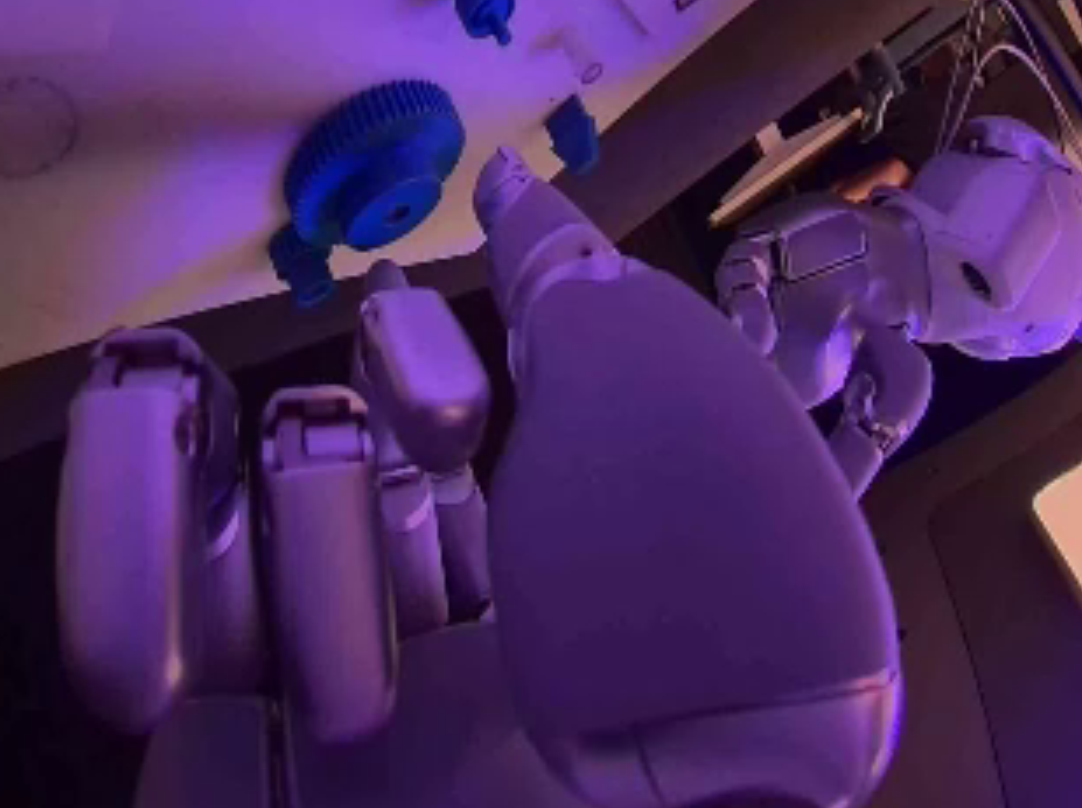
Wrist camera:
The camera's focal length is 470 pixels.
Q: From where this photo was taken, how far away is the blue gear near <369, 169>? Measure in mm. Roughly is fine. Number only.
A: 129
Q: How wide should I open the fingers to get around the blue gear near <369, 169>? Measure in mm. Roughly is fine. Number only.
A: 54
